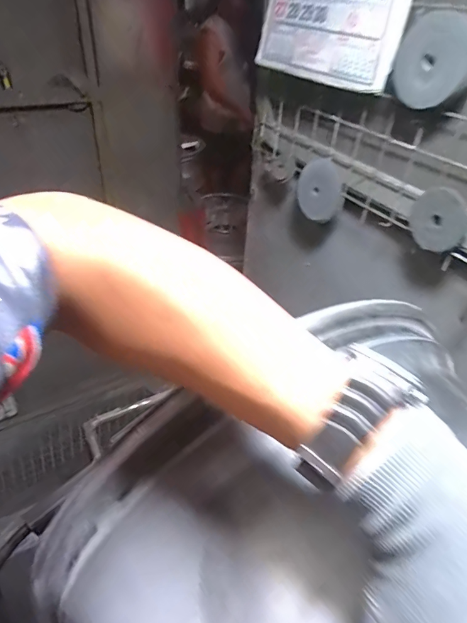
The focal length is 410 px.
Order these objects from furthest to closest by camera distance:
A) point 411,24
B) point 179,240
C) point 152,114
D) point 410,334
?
point 152,114, point 411,24, point 410,334, point 179,240

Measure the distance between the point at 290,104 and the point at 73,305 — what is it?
2.317ft

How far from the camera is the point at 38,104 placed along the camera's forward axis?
1.12 meters

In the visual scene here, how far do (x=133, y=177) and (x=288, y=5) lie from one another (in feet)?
2.90

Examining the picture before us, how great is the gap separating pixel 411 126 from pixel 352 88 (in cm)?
10.3

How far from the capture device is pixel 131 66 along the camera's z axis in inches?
46.81

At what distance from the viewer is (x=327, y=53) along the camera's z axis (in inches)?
23.72

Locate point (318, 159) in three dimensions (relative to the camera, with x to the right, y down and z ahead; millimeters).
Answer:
(153, -272, 726)

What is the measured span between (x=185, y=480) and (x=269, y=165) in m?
0.71

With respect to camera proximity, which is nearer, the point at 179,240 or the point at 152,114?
the point at 179,240

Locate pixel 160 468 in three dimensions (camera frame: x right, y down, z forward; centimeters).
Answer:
(-5.3, 11.4, 30.1)

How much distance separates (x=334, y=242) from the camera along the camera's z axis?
0.83 meters

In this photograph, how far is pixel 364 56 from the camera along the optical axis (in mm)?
564

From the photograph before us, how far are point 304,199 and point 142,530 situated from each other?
62.4 cm

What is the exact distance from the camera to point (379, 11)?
535 millimetres

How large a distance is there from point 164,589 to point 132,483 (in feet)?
0.23

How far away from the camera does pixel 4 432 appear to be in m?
1.51

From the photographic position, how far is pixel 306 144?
756 millimetres

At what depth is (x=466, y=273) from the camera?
1.947 ft

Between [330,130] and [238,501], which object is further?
[330,130]

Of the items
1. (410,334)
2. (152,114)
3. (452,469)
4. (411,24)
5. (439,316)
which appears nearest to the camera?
(452,469)

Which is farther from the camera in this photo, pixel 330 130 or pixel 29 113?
pixel 29 113

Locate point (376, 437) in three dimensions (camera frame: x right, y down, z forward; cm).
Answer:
(6.5, 5.8, 18.7)
